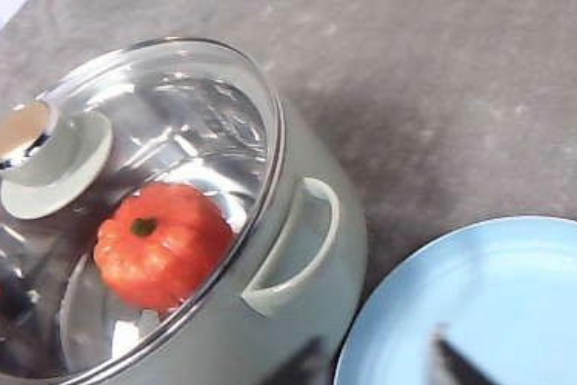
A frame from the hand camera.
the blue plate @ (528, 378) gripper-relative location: 3.3 inches to the right; 5.8 inches down; 8.2 inches forward.
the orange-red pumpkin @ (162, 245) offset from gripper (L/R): 4.8 inches to the left.
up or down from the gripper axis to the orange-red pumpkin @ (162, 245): Down.
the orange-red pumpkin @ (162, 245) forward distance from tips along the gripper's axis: 9.8 inches.
